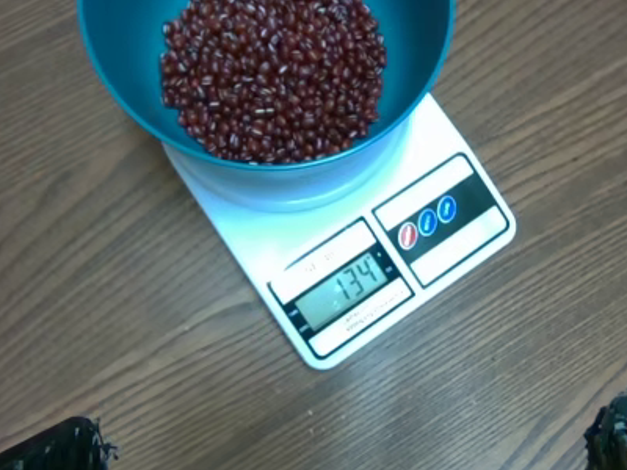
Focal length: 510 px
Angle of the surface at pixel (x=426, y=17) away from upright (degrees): 15 deg
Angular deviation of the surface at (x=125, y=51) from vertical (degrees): 11 deg
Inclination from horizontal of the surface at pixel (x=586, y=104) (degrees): 0 deg
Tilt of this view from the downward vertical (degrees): 13 deg
